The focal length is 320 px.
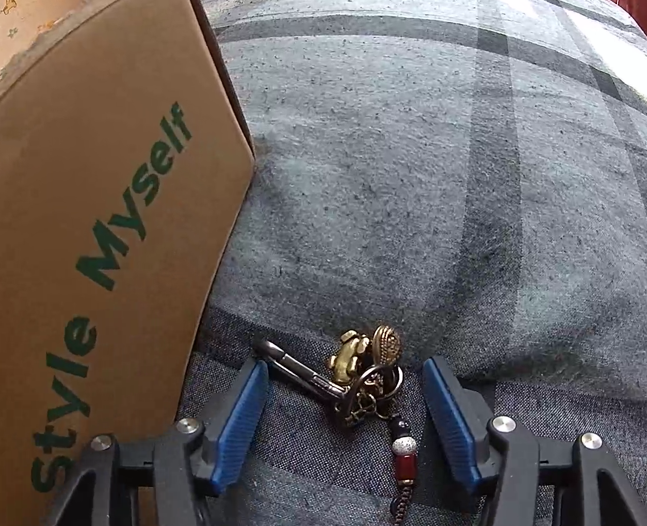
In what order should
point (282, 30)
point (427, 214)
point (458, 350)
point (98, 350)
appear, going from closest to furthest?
point (98, 350), point (458, 350), point (427, 214), point (282, 30)

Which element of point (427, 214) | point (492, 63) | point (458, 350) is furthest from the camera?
point (492, 63)

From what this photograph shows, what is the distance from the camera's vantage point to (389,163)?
14.6cm

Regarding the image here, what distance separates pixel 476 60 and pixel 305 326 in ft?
0.739

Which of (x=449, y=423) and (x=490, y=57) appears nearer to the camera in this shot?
(x=449, y=423)

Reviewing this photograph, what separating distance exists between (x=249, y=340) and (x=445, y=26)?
30.0cm

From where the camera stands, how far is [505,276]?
11.1 cm

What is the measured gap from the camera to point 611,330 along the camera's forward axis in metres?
0.089

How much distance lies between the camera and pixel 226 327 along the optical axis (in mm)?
124

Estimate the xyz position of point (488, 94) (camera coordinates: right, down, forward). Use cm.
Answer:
(10.3, -11.1, 16.4)

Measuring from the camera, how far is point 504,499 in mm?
44

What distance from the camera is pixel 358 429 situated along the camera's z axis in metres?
0.100

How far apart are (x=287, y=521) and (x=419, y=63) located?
10.57 inches

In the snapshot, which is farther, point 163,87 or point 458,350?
point 458,350

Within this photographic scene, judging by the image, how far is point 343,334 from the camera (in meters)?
0.116

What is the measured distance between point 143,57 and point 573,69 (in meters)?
0.313

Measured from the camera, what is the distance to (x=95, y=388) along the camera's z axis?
0.069 m

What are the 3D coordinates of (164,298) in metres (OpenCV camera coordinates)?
(-0.056, 0.012, 0.102)

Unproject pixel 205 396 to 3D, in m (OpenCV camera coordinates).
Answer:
(-0.048, 0.052, 0.112)

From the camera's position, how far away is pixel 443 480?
0.085 meters

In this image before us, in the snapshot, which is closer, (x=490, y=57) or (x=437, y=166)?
(x=437, y=166)

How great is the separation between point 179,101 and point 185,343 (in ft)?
0.299

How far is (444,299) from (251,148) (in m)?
0.118
